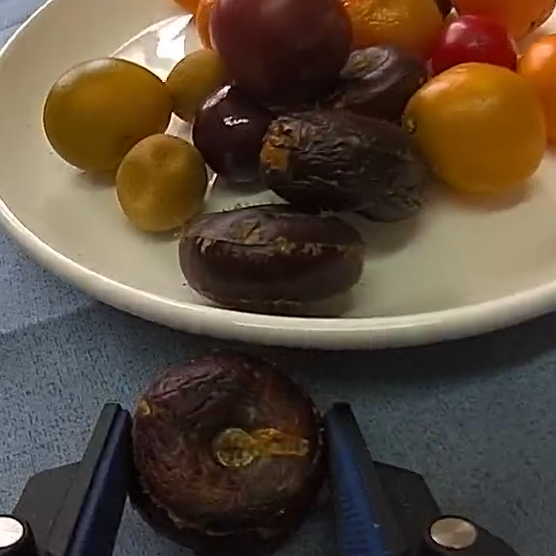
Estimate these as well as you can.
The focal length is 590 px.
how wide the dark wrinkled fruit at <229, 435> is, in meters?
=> 0.036 meters
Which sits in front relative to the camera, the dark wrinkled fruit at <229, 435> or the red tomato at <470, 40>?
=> the dark wrinkled fruit
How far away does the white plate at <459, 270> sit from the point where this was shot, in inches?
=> 5.9 inches
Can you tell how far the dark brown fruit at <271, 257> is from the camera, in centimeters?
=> 12.2 centimeters
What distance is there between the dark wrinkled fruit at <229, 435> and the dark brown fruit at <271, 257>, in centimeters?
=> 3.7 centimeters
